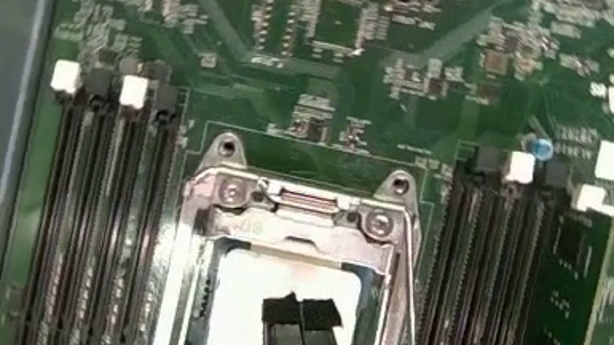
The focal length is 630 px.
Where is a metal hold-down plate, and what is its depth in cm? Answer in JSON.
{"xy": [259, 235], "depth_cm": 19.5}
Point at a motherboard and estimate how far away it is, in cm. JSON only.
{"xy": [322, 87], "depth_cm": 20.2}
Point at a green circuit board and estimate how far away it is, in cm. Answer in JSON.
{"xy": [589, 47], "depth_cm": 20.0}
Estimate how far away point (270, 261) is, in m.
0.20
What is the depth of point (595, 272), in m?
0.17
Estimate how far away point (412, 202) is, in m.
0.20
